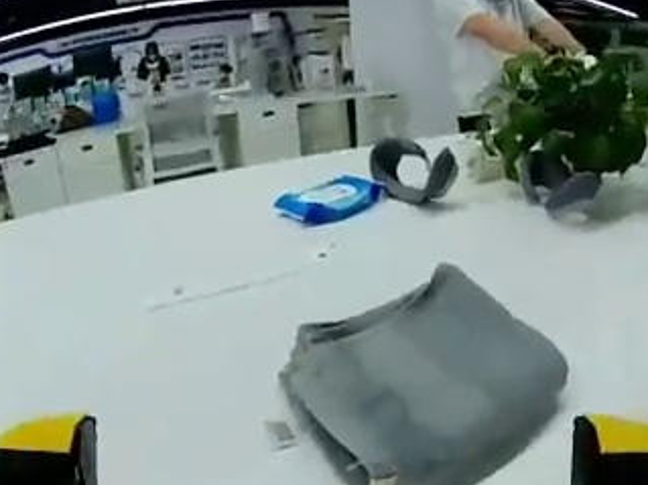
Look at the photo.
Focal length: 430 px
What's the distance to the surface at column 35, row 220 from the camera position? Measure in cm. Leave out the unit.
87.1

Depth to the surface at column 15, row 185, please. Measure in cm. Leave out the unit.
220.8

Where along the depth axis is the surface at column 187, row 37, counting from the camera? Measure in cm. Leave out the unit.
541.8

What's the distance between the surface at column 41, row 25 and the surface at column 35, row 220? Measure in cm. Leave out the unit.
581.5

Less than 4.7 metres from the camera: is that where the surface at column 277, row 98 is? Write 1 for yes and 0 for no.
1

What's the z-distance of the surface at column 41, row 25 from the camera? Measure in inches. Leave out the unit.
179.5

